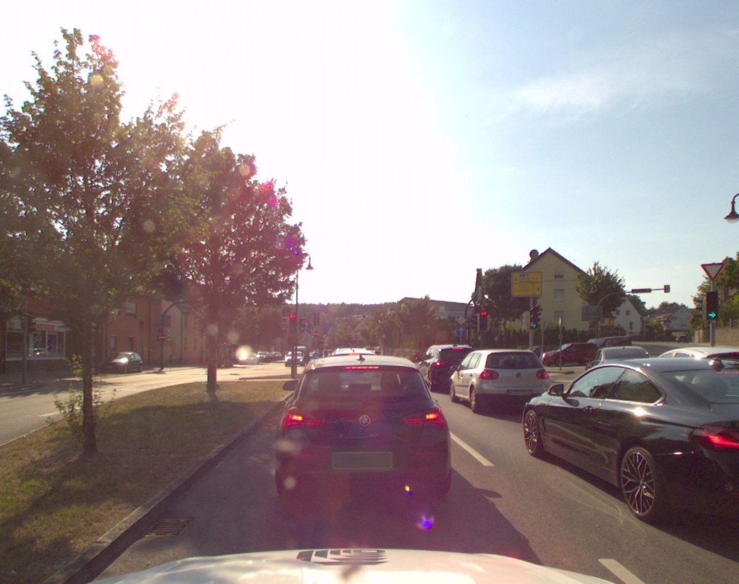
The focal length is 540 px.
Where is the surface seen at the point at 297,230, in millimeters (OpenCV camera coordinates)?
(-2307, -1840, 16915)

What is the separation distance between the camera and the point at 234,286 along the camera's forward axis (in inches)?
618

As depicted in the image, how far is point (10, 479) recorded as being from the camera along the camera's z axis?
17.8 feet

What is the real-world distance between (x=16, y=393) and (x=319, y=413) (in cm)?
1937

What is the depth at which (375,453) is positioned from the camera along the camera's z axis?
4.93 meters

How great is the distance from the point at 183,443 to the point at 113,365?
3110 centimetres

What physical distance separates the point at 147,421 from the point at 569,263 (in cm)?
6721

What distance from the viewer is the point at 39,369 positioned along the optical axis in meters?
33.2

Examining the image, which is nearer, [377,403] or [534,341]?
[377,403]

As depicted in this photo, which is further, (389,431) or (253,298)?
(253,298)

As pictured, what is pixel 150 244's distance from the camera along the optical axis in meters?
6.46

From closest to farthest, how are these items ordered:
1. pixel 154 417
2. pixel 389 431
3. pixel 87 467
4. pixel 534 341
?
pixel 389 431 → pixel 87 467 → pixel 154 417 → pixel 534 341

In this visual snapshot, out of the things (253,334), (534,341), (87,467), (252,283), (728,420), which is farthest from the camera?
(253,334)

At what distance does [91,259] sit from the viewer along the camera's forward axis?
686 cm

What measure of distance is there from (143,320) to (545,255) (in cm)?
4904

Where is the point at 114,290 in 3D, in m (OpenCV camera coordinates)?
(-3.72, -0.02, 7.62)

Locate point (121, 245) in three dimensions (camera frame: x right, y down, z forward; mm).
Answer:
(-3340, -601, 7096)

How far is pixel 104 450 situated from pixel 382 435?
4.43 meters

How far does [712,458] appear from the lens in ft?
13.2

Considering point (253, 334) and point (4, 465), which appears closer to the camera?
point (4, 465)

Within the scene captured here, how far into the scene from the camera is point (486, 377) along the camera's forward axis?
12267 mm

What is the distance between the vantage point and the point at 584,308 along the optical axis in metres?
55.8

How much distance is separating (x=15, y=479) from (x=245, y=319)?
71.8 m
